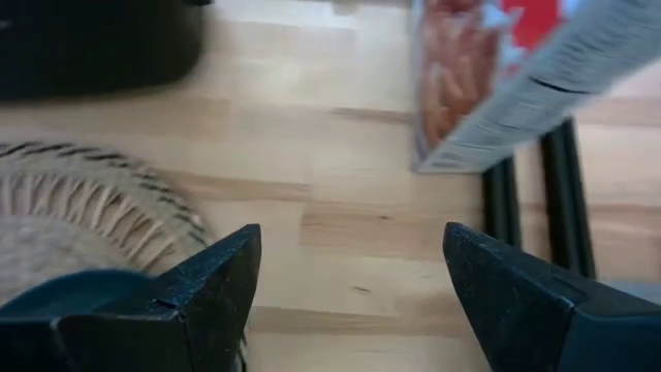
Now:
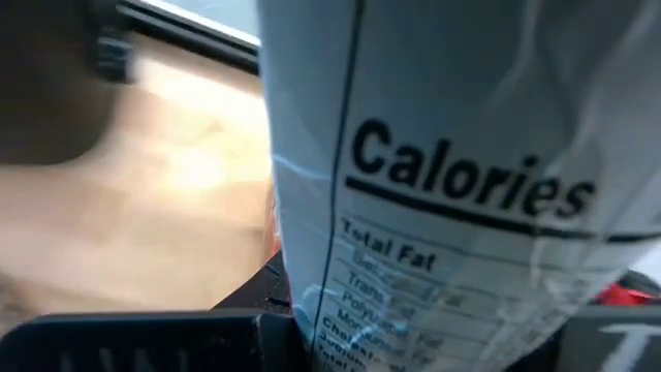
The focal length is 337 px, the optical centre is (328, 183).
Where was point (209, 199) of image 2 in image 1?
[292, 89]
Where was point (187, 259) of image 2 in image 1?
[285, 139]
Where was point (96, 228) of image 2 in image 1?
[209, 126]
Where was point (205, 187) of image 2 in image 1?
[287, 79]
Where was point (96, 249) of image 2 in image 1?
[213, 141]
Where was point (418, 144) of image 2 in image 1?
out of view
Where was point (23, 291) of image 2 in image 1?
[170, 177]
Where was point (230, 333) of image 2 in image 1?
on the gripper
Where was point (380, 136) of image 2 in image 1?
out of view
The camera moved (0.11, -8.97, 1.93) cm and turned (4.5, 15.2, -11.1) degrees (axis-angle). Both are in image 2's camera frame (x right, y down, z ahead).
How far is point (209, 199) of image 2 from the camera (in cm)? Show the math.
Same point in image 1: (292, 89)
Lens distortion: small
Corrected for the turn = (292, 89) rotated by (-4.5, -15.2, 11.1) degrees = (217, 98)
Shift in y = 98 - 199 = -101 px
Pixels from centre = 98 - 183 = -85 px
Depth = (focal length * move down - pixels from centre * move ahead) / shift = (337 * (-8.97) - (-85) * 1.93) / (-101) = (-3022.89 - (-164.05)) / (-101) = -2858.84 / (-101) = 28.3 cm
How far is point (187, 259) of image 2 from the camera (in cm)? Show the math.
Same point in image 1: (285, 139)
Lens distortion: small
Corrected for the turn = (285, 139) rotated by (-4.5, -15.2, 11.1) degrees = (198, 147)
Shift in y = 147 - 259 = -112 px
Pixels from centre = 147 - 183 = -36 px
Depth = (focal length * move down - pixels from centre * move ahead) / shift = (337 * (-8.97) - (-36) * 1.93) / (-112) = (-3022.89 - (-69.48)) / (-112) = -2953.41 / (-112) = 26.4 cm
